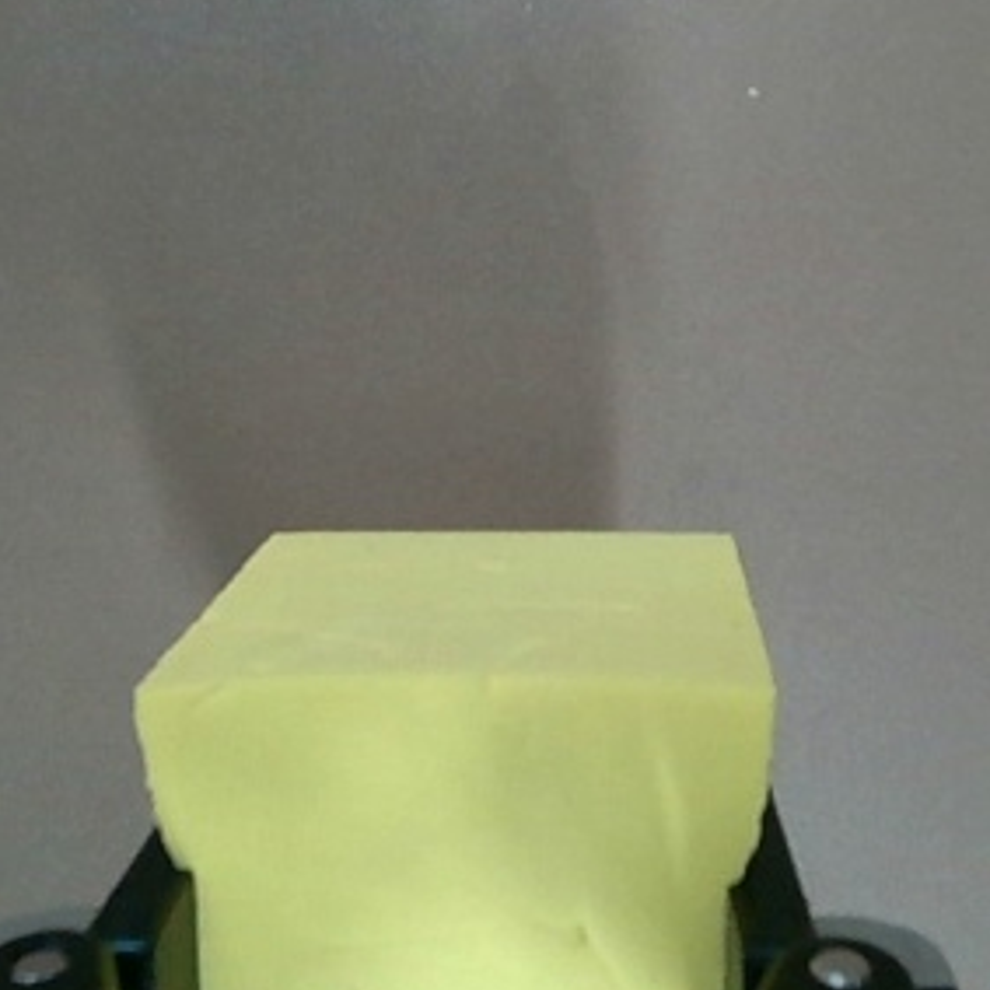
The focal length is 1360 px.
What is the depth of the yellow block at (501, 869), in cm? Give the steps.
True size ≈ 5.3 cm
Edges: (194, 869), (739, 869)
Size in the image = 739 − 194 = 545 px
Depth = focal length × true size ÷ size in the image = 1360 × 5.3 ÷ 545 = 13.2 cm
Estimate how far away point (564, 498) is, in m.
0.24
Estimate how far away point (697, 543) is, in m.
0.17
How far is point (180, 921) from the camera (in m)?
0.13
